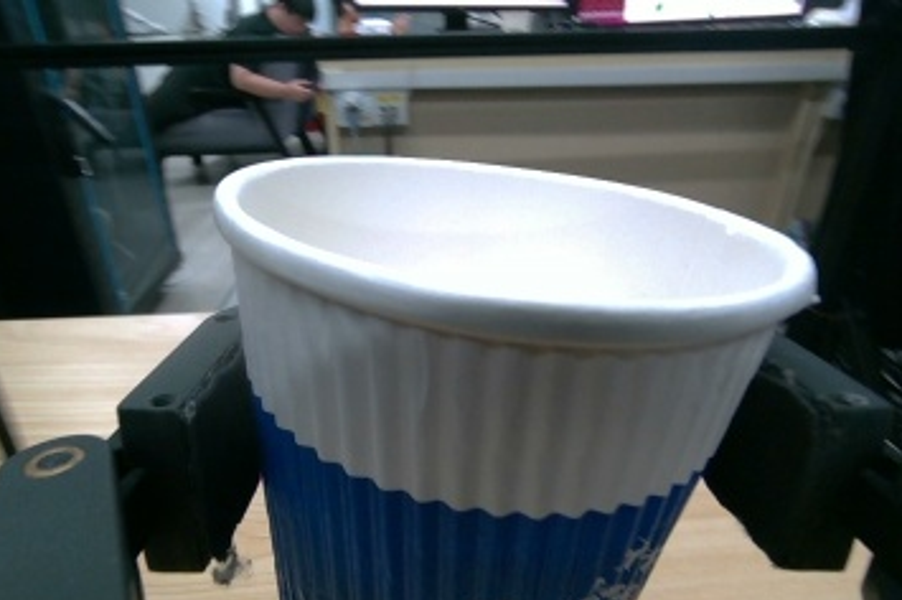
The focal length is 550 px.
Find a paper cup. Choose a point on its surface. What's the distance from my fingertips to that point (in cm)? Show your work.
Where the fingertips would meet: at (471, 346), depth: about 11.2 cm
Paper cup: at (501, 382), depth: about 4.9 cm
Forward = object depth - fingertip depth = 4.9 - 11.2 = -6.3 cm
Right of the fingertips: about -0.2 cm
Down from the fingertips: about -0.1 cm
Straight-line distance = sqrt(forward^2 + right^2 + down^2) = sqrt((-6.3)^2 + (-0.2)^2 + (-0.1)^2) = 6.3 cm
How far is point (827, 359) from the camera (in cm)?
117.2
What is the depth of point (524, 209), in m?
0.099
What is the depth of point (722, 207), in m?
1.463
